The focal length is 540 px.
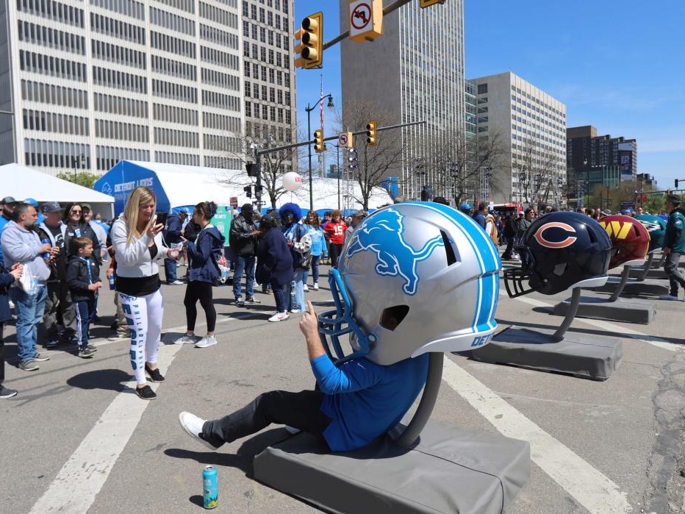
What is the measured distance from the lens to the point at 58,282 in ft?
24.1

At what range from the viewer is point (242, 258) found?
35.1 ft

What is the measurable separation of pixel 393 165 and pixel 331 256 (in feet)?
126

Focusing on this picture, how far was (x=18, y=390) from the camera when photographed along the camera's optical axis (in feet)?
17.7

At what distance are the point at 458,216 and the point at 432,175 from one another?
66.4m

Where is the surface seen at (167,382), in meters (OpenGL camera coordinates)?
(-1.80, -1.29, -5.57)

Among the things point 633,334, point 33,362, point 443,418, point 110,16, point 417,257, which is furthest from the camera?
point 110,16

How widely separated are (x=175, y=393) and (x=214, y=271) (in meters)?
2.16

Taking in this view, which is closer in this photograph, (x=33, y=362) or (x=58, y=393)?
(x=58, y=393)

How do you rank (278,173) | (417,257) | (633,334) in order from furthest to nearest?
1. (278,173)
2. (633,334)
3. (417,257)

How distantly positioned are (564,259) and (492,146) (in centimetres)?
6055

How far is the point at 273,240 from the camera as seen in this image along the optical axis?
868 cm

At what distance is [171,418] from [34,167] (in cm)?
7361

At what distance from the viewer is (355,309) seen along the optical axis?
301cm

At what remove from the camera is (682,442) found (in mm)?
4147

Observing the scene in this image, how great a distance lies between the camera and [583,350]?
5.91 m

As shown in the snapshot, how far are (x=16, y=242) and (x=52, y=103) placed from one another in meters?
72.6

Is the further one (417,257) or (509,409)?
(509,409)

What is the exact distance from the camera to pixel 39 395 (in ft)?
17.2

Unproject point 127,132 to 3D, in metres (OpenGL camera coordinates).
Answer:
(-30.40, 17.57, -75.61)

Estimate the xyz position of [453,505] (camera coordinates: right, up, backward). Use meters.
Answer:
(0.56, -1.25, -2.75)

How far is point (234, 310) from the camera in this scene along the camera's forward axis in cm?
1005

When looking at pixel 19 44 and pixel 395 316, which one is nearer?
pixel 395 316
